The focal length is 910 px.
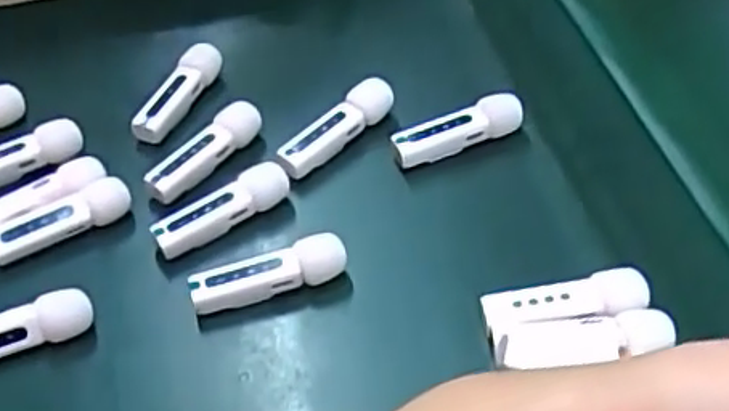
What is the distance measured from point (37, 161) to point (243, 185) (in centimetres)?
10.7

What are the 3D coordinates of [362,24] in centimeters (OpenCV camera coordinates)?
(-0.1, -10.3, 51.9)

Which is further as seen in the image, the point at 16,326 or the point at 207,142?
the point at 207,142

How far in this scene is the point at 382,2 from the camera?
20.67 inches

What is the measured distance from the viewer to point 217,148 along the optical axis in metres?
0.42

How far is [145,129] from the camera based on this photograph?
17.46 inches

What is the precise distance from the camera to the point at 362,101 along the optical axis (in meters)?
0.44

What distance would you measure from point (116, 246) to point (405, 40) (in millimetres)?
195

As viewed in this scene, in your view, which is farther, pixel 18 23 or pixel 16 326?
pixel 18 23

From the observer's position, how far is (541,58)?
1.565 feet

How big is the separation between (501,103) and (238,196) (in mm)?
129

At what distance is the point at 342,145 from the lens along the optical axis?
0.43 metres

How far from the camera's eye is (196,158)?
421 millimetres

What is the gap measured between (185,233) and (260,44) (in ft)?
0.52

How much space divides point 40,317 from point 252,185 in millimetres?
105

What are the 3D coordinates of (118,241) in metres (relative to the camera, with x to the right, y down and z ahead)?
(-0.113, 0.016, 0.414)

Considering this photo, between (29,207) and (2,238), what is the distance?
0.02 meters

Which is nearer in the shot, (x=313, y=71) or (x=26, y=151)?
(x=26, y=151)

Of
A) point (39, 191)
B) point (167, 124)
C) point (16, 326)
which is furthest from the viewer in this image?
point (167, 124)

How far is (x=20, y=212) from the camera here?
0.39 meters

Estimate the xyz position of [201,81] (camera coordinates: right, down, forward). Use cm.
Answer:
(-8.3, -6.4, 46.5)

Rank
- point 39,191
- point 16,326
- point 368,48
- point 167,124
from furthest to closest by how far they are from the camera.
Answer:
point 368,48 > point 167,124 > point 39,191 > point 16,326

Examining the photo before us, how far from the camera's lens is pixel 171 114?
0.45 metres
